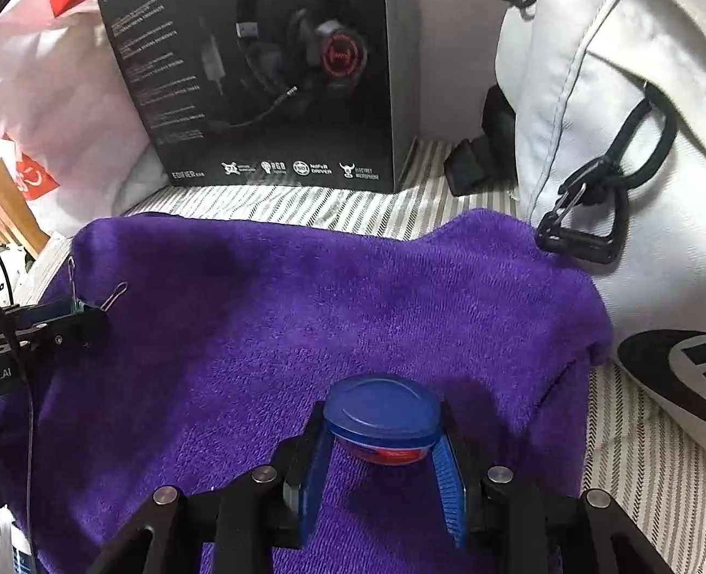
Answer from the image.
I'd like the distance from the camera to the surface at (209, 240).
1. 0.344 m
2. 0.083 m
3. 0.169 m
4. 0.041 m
3.
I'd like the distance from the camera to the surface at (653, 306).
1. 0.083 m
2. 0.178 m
1.
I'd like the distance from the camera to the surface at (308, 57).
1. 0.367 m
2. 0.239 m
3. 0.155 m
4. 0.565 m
3.
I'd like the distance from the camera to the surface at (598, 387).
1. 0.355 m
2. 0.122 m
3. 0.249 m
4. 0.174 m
2.
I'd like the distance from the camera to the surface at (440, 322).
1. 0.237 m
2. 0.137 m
2.
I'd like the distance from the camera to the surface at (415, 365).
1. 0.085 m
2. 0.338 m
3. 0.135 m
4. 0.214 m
3.
